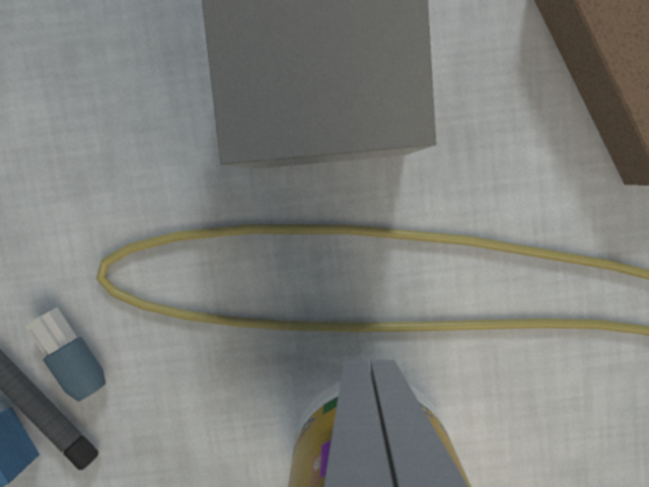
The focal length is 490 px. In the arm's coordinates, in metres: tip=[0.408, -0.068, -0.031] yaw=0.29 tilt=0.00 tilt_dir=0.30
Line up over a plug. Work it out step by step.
Plug: pixel (67, 355)
Going straight down, the gripper lands at: (359, 322)
Error right in the picture ≈ -0.116 m
Error up in the picture ≈ -0.009 m
Picture right, in the arm's axes = (cos(yaw), sin(yaw)) = (cos(0.29), sin(0.29)) = (0.958, 0.286)
Picture up, in the arm's axes = (-sin(yaw), cos(yaw)) = (-0.286, 0.958)
Move = error right × picture right + error up × picture up = -0.116 × (0.958, 0.286) + (-0.009) × (-0.286, 0.958) = (-0.109, -0.042) m
Target = tip + move = (0.408, -0.068) + (-0.109, -0.042) = (0.299, -0.110) m
Length of the move = √((-0.109)² + (-0.042)²) = 0.117 m
Lined up already (within 0.02 m)? 0.117 ≥ 0.02, so no
